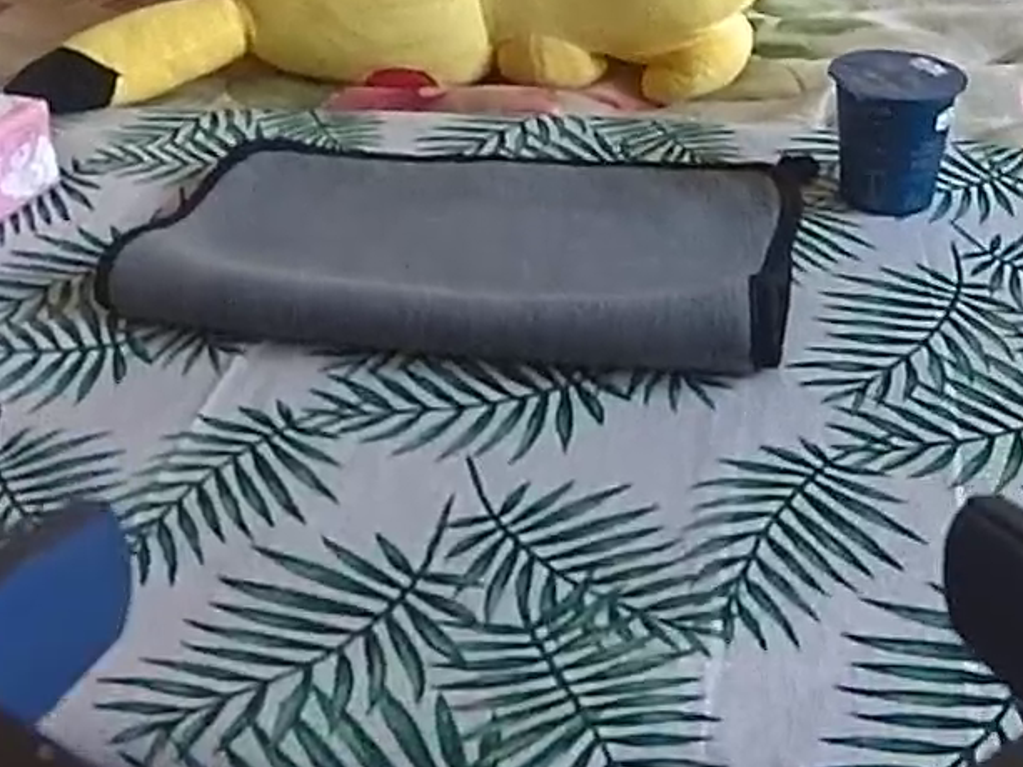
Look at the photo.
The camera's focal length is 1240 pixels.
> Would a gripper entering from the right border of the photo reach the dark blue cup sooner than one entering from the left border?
yes
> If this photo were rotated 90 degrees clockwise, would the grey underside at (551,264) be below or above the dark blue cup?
above
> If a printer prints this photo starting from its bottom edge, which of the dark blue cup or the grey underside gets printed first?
the grey underside
